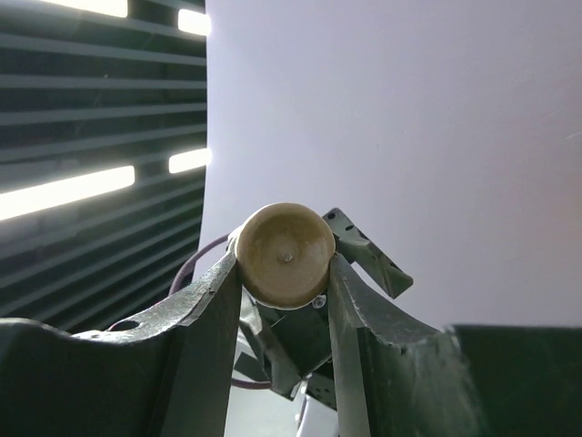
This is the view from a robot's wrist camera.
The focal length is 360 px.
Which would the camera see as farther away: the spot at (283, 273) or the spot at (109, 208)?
spot at (109, 208)

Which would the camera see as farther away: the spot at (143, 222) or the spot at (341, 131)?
spot at (143, 222)

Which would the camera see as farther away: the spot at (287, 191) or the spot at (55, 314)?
spot at (55, 314)

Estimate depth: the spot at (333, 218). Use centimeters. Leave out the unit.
32.6

